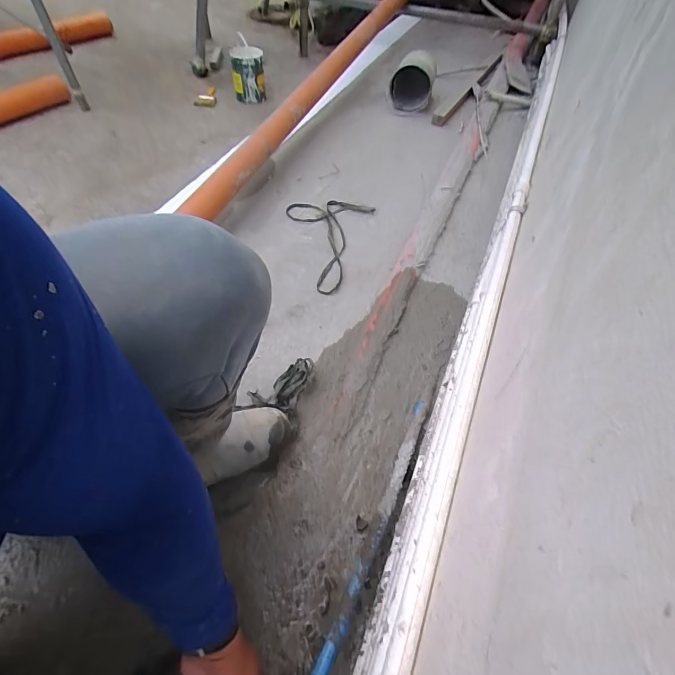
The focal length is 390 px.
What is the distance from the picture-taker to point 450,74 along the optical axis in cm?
203.5

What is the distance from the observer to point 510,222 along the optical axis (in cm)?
81.4

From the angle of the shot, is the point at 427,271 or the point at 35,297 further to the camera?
the point at 427,271

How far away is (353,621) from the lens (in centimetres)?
59.8

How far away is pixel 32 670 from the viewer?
55.1cm

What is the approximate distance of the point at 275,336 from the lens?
921 millimetres

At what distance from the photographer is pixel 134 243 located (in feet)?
1.07

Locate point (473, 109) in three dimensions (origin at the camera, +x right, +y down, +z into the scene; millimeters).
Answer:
(599, -1010, 1704)

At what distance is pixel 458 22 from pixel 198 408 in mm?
2746

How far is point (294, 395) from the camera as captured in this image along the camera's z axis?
0.80 meters

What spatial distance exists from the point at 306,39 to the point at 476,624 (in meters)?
2.39

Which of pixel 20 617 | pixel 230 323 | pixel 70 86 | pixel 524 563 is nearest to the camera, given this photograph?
pixel 524 563

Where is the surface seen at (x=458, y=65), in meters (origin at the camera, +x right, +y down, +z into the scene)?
(0.647, -1.450, 2.055)

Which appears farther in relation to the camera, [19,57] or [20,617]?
[19,57]

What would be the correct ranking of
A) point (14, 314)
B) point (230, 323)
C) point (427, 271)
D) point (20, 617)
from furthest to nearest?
point (427, 271) → point (20, 617) → point (230, 323) → point (14, 314)

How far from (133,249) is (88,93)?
1805 millimetres

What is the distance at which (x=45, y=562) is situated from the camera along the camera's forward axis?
24.46 inches

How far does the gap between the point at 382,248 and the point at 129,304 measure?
2.710 feet

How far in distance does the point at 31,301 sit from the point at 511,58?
107.77 inches

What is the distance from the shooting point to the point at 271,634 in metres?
0.58

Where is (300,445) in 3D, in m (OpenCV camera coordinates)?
(-0.073, 0.212, 0.756)

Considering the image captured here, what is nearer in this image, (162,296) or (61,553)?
(162,296)

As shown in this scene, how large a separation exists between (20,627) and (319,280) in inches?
33.07
